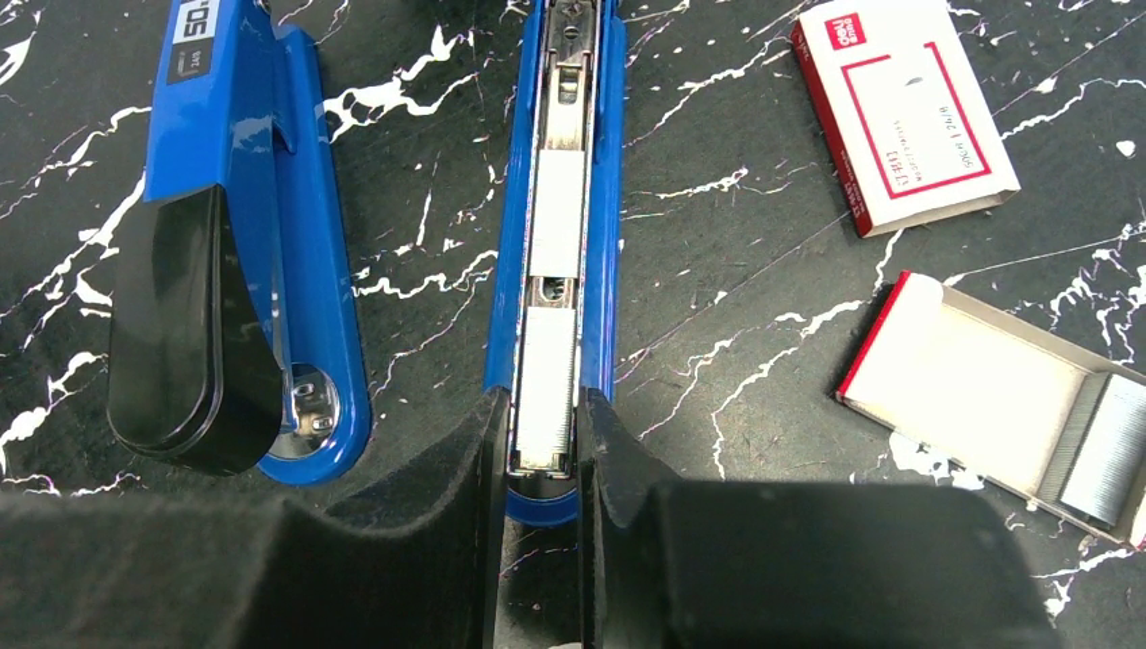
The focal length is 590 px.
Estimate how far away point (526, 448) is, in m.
0.14
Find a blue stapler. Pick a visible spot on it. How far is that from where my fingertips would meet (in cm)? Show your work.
Where the fingertips would meet: pixel (543, 400), depth ~ 14.9 cm
Blue stapler: pixel (237, 375), depth ~ 12.9 cm
Ahead = object depth - fingertip depth = 12.9 - 14.9 = -2.0 cm
Right of the fingertips ~ -6.7 cm
Down from the fingertips ~ -0.8 cm
Total distance = sqrt(ahead**2 + right**2 + down**2) = sqrt((-2.0)**2 + (-6.7)**2 + (-0.8)**2) = 7.0 cm
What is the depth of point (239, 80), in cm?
15.8
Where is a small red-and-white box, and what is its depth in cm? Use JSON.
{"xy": [920, 158], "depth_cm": 15.7}
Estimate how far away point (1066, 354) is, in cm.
14.9
